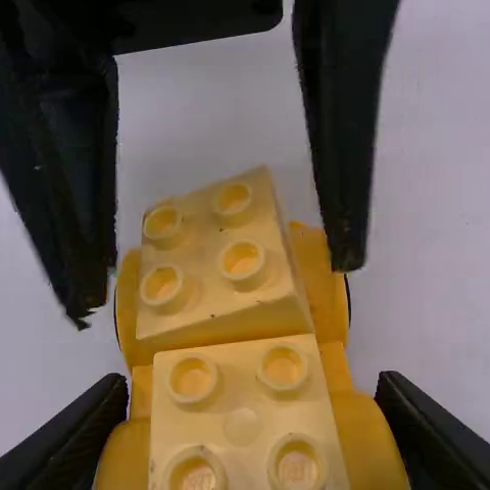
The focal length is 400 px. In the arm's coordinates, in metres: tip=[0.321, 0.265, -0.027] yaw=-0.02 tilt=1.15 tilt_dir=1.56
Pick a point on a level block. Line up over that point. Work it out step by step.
Level block: at (245, 409)
Going straight down, the gripper lands at: (258, 396)
Offset right in the image ≈ -0.002 m
Offset up in the image ≈ -0.012 m
Image right, in the arm's axes = (cos(yaw), sin(yaw)) = (cos(-0.02), sin(-0.02)) = (1.000, -0.020)
Image up, in the arm's axes = (-sin(yaw), cos(yaw)) = (0.020, 1.000)
Move = offset right × image right + offset up × image up = -0.002 × (1.000, -0.020) + (-0.012) × (0.020, 1.000) = (-0.002, -0.012) m
Goal = tip + move = (0.321, 0.265) + (-0.002, -0.012) = (0.319, 0.253) m
Distance to move = √((-0.002)² + (-0.012)²) = 0.012 m
Already lined up (within 0.02 m)? 0.012 < 0.02, so yes
